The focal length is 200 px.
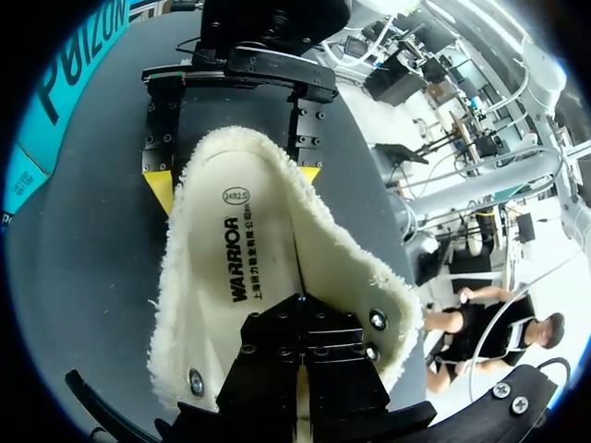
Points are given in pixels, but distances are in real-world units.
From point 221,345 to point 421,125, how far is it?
120.28 inches

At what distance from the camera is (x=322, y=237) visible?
0.092 metres

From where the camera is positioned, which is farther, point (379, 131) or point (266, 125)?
point (379, 131)

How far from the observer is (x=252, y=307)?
0.106 m

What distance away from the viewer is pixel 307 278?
0.111 meters

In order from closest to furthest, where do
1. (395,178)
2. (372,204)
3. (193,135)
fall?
1. (193,135)
2. (372,204)
3. (395,178)

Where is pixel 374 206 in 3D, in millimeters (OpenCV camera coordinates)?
(85, -23, 214)

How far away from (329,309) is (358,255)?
3.3 centimetres

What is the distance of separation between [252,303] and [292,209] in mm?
60

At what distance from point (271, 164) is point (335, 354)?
10.7 centimetres

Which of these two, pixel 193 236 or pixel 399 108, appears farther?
pixel 399 108

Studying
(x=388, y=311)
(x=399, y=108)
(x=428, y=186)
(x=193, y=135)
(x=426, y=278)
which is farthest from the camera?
(x=399, y=108)

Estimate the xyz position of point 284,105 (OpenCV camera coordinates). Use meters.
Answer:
(-0.018, -0.134, 0.186)

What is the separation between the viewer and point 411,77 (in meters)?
1.218

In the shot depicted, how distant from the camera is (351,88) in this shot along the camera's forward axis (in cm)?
156.6

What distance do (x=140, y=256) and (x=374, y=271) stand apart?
0.478 ft

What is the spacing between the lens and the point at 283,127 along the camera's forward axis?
0.178 metres

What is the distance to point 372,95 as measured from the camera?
159.5cm

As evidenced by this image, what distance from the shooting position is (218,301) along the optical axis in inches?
3.92

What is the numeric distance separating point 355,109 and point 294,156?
1782 millimetres

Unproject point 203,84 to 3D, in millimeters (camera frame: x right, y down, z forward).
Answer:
(-65, -96, 93)

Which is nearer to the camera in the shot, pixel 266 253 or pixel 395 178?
pixel 266 253

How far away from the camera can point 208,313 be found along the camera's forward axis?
0.093 m
